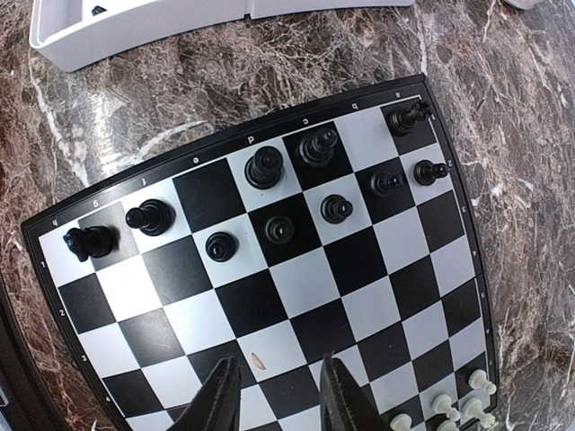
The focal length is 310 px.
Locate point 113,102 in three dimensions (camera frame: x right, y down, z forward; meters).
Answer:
(-0.105, -0.072, 0.168)

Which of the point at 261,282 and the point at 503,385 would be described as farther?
the point at 503,385

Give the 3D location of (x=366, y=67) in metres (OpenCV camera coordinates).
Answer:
(0.059, -0.100, 0.186)

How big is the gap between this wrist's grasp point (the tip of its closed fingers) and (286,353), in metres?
0.076

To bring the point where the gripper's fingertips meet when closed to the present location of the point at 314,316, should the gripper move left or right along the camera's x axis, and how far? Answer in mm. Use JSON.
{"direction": "right", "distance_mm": 20}

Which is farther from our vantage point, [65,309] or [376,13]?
[376,13]

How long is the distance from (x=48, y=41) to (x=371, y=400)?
29.8 centimetres

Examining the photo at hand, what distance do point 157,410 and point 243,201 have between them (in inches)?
5.60

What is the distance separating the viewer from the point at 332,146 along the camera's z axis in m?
0.160

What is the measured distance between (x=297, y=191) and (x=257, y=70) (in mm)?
83

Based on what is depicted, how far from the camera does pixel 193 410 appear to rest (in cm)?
6.3

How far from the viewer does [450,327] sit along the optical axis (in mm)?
178

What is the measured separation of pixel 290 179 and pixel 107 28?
0.141 metres

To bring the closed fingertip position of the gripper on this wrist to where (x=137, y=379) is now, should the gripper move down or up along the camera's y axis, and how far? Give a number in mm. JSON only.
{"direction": "down", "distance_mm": 47}

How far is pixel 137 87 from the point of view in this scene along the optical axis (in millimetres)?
170

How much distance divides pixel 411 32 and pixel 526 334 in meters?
0.280

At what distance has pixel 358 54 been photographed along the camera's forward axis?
185mm

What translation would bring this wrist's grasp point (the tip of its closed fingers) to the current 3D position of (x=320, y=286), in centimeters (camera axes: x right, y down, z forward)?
(2.2, -1.3, 7.3)

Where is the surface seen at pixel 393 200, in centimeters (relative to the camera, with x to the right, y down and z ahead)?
(6.7, -0.9, 17.1)

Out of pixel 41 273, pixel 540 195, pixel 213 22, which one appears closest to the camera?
pixel 41 273

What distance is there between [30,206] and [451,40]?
0.337 m

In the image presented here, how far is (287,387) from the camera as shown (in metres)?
0.165

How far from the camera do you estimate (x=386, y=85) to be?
17.2cm

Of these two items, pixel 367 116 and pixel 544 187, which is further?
pixel 544 187

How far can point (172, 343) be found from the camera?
0.158 m

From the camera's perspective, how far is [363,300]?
169mm

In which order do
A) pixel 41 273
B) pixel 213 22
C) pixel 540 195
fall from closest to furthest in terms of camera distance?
1. pixel 41 273
2. pixel 213 22
3. pixel 540 195
